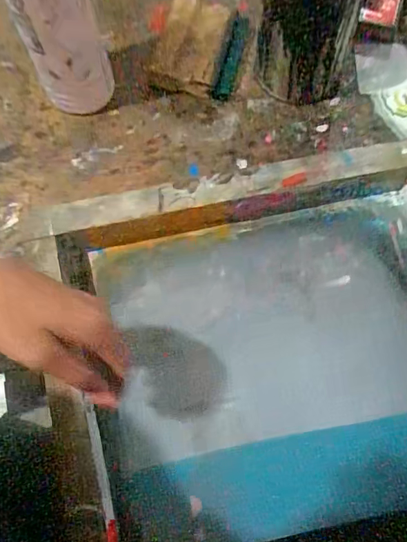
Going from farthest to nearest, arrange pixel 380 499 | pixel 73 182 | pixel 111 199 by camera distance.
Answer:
pixel 73 182, pixel 111 199, pixel 380 499

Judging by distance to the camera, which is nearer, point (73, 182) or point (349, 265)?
point (349, 265)

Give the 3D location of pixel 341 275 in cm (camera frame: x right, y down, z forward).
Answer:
(16.2, 1.4, 50.7)

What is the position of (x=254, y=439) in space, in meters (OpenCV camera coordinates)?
(0.056, 0.184, 0.429)

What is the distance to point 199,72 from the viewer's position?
603mm

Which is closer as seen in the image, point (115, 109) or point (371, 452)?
point (371, 452)

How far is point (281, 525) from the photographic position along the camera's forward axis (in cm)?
38.5

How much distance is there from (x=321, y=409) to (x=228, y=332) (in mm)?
135

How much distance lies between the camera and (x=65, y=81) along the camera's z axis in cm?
56.8

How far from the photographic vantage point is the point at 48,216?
0.51 m

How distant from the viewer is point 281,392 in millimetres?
450

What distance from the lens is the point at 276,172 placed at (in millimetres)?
513

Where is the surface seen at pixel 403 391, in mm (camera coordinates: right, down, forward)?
(221, 134, 439)

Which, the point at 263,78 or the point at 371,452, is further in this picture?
the point at 263,78

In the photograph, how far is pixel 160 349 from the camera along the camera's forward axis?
1.558 ft

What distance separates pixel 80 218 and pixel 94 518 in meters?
0.31

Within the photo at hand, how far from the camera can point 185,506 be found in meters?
0.40

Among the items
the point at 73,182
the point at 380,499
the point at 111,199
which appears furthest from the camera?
the point at 73,182

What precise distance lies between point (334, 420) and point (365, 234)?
0.22 m

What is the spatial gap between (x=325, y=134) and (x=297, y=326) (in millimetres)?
247

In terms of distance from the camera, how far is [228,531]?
15.18 inches

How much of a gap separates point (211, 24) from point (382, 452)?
0.54 metres

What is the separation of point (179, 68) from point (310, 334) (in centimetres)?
35.4
